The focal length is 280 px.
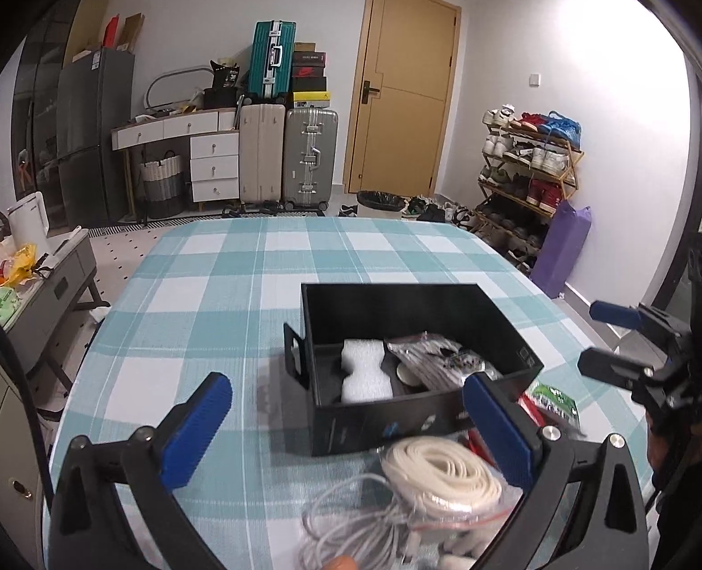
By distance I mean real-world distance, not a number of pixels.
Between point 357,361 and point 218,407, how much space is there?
0.480 ft

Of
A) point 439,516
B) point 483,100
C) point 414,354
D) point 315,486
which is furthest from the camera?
point 483,100

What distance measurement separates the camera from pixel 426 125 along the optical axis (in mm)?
2180

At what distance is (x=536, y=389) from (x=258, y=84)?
6.433 feet

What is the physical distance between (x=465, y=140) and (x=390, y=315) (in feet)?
8.07

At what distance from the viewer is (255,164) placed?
1.63m

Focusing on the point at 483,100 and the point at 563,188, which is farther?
the point at 483,100

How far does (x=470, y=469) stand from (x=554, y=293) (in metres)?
1.58

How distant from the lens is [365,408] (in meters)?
0.14

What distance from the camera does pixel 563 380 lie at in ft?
0.82

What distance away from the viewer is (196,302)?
296 mm

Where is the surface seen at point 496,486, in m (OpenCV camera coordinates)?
(0.083, 0.114, 0.109)

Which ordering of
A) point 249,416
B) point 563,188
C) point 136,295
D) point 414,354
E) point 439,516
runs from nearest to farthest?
1. point 439,516
2. point 249,416
3. point 414,354
4. point 136,295
5. point 563,188

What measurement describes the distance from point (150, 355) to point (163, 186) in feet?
6.03

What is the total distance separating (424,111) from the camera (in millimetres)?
2093

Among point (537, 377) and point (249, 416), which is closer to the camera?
point (249, 416)

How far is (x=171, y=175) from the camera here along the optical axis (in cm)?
150.7

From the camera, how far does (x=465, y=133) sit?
6.774 feet

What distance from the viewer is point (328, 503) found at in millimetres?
140

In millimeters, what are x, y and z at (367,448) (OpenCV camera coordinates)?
(12, 117, 173)

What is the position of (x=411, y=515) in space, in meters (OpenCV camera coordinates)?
(0.034, 0.127, 0.110)

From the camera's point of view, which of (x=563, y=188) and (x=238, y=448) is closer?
(x=238, y=448)

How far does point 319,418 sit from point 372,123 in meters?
2.44
